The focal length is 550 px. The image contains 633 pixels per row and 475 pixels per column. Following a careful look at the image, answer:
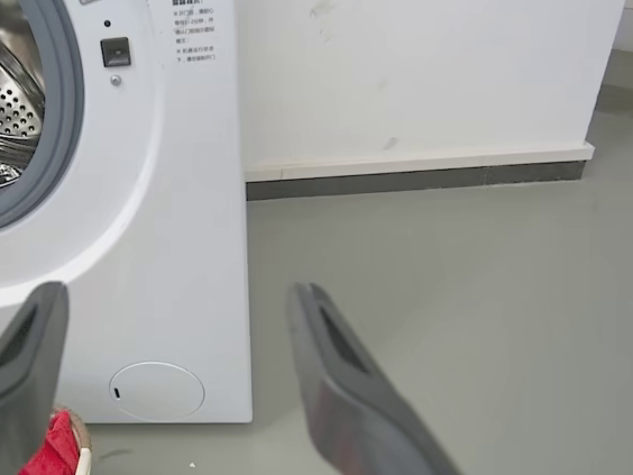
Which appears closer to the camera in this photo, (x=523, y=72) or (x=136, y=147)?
(x=136, y=147)

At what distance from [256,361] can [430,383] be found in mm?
238

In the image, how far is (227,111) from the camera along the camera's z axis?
45.2cm

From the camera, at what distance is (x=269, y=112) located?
43.15 inches

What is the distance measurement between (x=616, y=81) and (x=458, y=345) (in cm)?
105.2

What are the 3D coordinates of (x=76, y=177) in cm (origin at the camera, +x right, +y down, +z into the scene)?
(-22.0, -5.7, 48.5)

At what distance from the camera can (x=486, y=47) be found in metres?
1.104

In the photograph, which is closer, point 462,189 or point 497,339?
point 497,339

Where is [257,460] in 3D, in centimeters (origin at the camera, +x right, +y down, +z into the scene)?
(-7.1, 27.7, 68.0)

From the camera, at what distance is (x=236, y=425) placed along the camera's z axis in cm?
71.9

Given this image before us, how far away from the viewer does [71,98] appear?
1.450 feet

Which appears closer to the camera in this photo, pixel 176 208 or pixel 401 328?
pixel 176 208

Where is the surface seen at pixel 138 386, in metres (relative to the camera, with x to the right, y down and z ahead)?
(-0.208, 0.179, 0.629)

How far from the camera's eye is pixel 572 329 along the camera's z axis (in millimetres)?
918

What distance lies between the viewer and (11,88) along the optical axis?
77.9cm

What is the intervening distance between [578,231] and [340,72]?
511 millimetres

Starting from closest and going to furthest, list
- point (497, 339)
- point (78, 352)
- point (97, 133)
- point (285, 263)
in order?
point (97, 133), point (78, 352), point (497, 339), point (285, 263)

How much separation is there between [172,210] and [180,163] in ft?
0.160

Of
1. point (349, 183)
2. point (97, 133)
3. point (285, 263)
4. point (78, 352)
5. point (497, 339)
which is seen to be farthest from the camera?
point (349, 183)

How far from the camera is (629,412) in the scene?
795 millimetres

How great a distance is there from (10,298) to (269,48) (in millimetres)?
685

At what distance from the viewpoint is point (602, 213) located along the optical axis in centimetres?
118.6

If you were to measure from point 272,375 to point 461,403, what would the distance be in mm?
248
